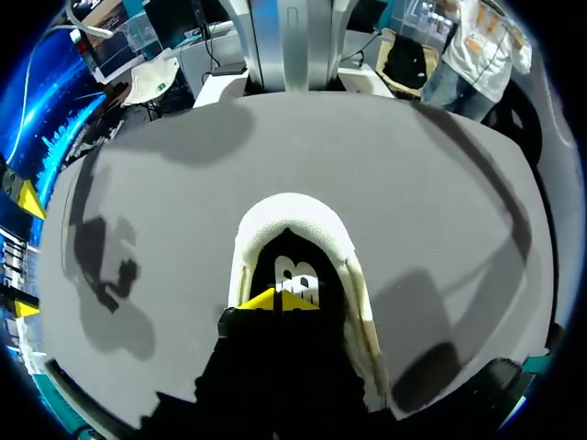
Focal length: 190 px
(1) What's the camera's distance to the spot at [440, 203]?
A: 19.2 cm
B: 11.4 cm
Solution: A: 19.2 cm
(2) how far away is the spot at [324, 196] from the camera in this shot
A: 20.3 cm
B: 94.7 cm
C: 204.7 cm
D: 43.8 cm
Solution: A: 20.3 cm
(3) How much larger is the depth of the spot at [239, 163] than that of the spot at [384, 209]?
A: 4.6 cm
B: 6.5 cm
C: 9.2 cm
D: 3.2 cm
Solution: D: 3.2 cm
